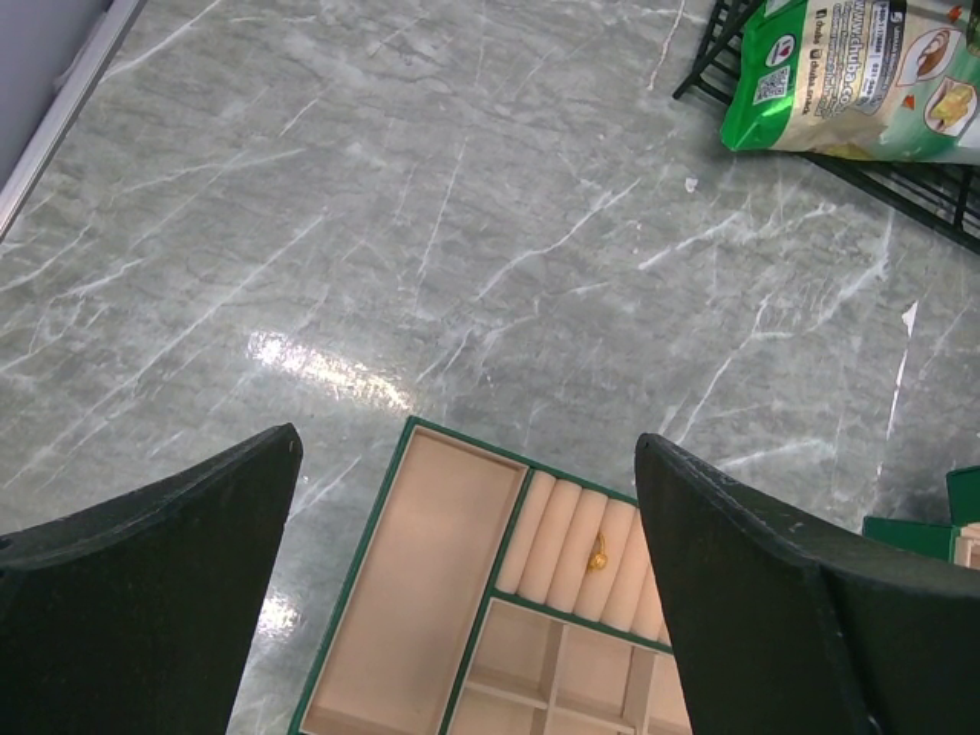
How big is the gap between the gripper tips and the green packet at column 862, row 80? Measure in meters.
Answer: 0.307 m
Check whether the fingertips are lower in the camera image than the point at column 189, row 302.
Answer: yes
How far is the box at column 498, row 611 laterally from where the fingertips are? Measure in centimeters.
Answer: 1.1 cm right
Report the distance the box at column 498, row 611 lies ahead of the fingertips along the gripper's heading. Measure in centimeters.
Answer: 2.1 cm
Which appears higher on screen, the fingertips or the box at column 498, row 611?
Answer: the fingertips
